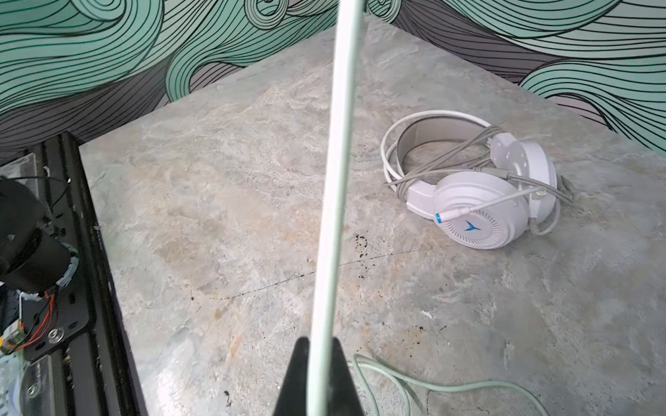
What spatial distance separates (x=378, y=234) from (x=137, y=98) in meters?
0.569

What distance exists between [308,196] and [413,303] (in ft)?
0.639

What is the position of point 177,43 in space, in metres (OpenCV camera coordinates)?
(-0.322, -0.319, 0.585)

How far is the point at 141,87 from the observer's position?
0.594 meters

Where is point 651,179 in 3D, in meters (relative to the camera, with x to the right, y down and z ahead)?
(0.435, -0.040, 0.438)

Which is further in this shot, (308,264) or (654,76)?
(654,76)

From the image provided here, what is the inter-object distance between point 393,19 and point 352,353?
717mm

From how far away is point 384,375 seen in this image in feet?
1.061

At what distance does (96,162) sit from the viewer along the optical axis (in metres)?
0.511

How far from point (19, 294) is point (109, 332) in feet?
0.446

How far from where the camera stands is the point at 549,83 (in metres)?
0.543

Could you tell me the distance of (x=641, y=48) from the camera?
43.2 centimetres

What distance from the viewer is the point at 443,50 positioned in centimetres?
63.4

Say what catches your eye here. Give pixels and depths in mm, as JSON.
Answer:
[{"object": "white headphones", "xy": [475, 195], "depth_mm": 327}]

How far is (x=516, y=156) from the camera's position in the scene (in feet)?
1.217

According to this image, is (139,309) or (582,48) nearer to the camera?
(139,309)

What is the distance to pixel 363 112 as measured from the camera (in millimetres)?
547

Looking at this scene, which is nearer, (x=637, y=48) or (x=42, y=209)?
(x=42, y=209)
